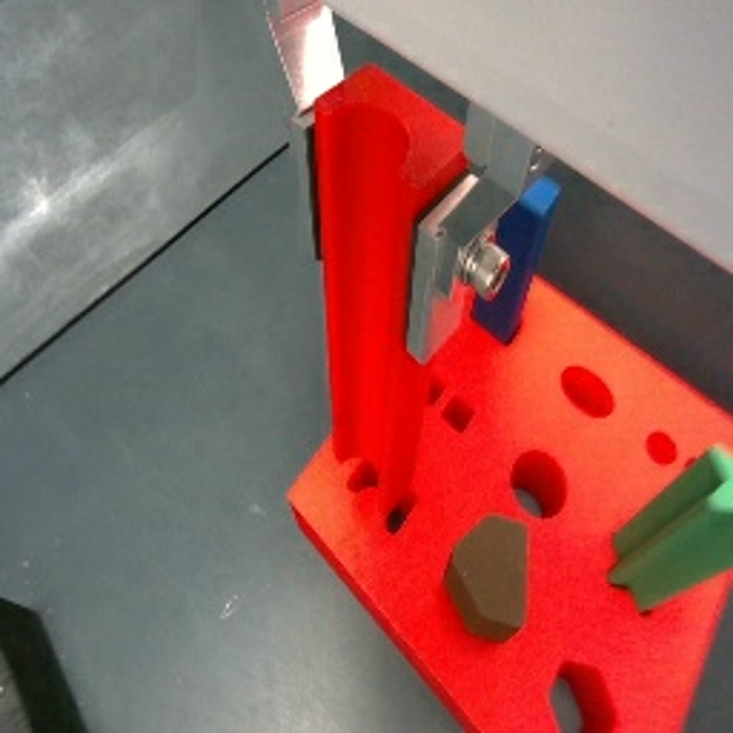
How far from the camera would you say the spot at column 124, row 385 is? [inches] Return JSON.
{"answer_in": 15.5}
How much further from the lens than the spot at column 345, row 121 is the spot at column 499, row 645? [inches] Return JSON.
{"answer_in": 4.9}
Tell me if the spot at column 98, row 548 is beyond 30 inches from the camera. Return JSON.
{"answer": false}
Of the spot at column 273, row 608 and the spot at column 176, row 113, which sits deeper in the scene? Return JSON.
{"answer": "spot at column 176, row 113"}
